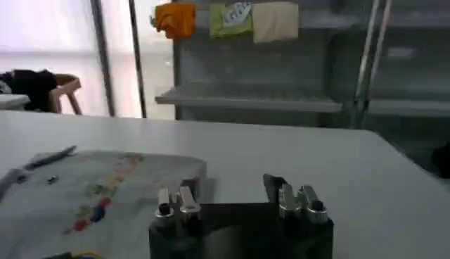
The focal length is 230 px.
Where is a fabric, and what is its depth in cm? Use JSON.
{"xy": [274, 15], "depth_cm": 97.6}
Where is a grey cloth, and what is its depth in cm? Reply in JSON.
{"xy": [39, 205], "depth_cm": 31.0}
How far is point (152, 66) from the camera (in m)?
1.770
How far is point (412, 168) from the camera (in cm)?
37.5
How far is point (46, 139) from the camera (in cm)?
54.2
